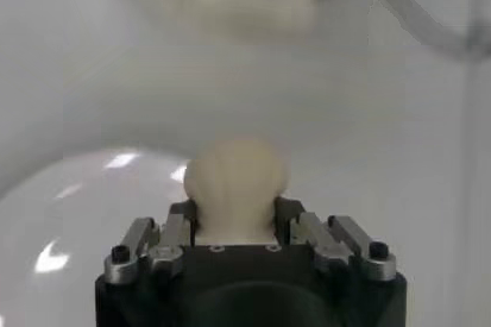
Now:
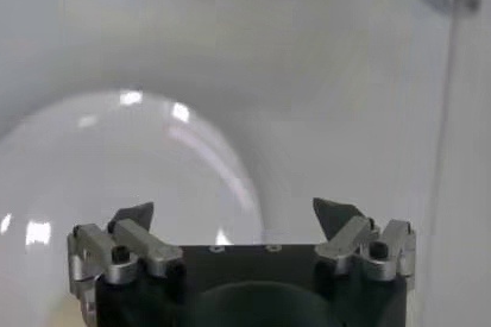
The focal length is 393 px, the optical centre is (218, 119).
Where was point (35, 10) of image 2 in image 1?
[33, 65]
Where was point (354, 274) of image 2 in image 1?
on the gripper
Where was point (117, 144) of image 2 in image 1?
[115, 203]
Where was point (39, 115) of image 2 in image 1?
[35, 176]
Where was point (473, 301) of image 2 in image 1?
out of view
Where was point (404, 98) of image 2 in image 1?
[420, 145]
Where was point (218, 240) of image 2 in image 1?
hidden
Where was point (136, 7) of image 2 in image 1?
[136, 60]
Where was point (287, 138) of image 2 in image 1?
[296, 192]
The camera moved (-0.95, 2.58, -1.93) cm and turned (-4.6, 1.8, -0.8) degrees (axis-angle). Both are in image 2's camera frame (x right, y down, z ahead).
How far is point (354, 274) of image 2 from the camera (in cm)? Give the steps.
Match in image 1: it moves with the camera, so can't triangulate
Depth by eye ≈ 15.0 cm
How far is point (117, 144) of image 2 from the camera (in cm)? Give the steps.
Match in image 1: (115, 203)
Lens distortion: small
Without the rotation = (115, 203) rotated by (4.6, -1.8, 0.8) degrees = (102, 170)
Shift in y = 170 - 144 = 26 px
Pixels from centre = 170 - 119 = 51 px
Depth = (focal length * move down - pixels from centre * move ahead) / shift = (393 * 2.58 - 51 * (-1.93)) / 26 = (1013.94 - (-98.43)) / 26 = 1112.37 / 26 = 42.8 cm
